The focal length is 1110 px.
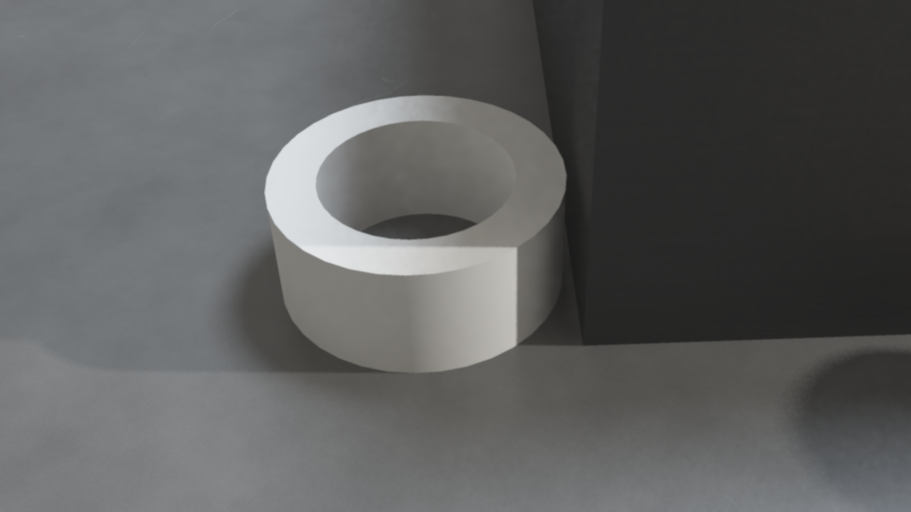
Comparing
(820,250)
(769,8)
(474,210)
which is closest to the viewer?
(769,8)

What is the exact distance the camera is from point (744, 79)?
34.2cm

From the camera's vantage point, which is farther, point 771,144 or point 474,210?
point 474,210

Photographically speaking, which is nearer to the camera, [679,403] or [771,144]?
[771,144]

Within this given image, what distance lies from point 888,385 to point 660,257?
95mm

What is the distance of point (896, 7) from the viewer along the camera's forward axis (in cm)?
32.7

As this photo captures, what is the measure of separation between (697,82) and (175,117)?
0.29m

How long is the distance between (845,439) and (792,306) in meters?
0.05

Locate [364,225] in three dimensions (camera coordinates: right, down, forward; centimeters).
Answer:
(-3.9, -1.3, 47.2)

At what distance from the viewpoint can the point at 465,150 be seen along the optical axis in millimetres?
453

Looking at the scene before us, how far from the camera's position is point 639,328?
16.18 inches

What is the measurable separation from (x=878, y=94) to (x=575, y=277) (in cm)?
13.7

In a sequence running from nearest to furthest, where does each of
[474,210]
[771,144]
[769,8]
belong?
[769,8], [771,144], [474,210]

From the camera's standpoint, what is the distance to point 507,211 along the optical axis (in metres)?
0.40

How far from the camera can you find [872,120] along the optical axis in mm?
353

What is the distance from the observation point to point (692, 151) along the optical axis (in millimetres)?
360

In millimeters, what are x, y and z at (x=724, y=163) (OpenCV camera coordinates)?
(88, -30, 363)

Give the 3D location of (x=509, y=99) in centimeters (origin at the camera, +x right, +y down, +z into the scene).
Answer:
(2.7, -7.8, 54.9)

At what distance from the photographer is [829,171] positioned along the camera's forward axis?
0.37 meters

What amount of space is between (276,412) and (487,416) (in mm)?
76

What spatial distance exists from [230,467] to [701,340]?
0.582ft

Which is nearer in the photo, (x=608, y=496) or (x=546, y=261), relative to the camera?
(x=608, y=496)

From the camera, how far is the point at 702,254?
38.8 centimetres
